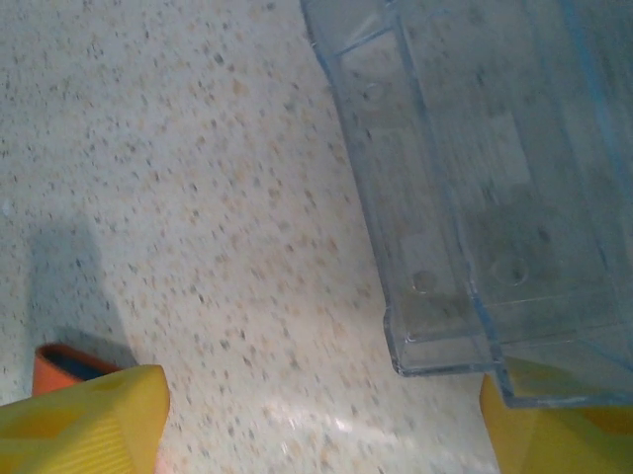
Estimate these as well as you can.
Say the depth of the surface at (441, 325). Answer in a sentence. From the viewpoint of this photo, the surface at (441, 325) is 118 mm away.
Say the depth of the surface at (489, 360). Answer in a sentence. From the viewpoint of this photo, the surface at (489, 360) is 112 mm away.
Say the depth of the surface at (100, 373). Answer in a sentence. From the viewpoint of this photo, the surface at (100, 373) is 180 mm away.
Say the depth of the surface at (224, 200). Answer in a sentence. From the viewpoint of this photo, the surface at (224, 200) is 153 mm away.
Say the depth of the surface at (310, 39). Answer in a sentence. From the viewpoint of this photo, the surface at (310, 39) is 135 mm away.
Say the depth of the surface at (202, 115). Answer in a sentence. From the viewpoint of this photo, the surface at (202, 115) is 157 mm away.
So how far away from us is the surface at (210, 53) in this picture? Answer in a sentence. The surface at (210, 53) is at a depth of 155 mm.
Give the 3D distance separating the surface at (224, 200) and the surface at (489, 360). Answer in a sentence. In the real scene, the surface at (224, 200) and the surface at (489, 360) are separated by 109 mm, point to point.
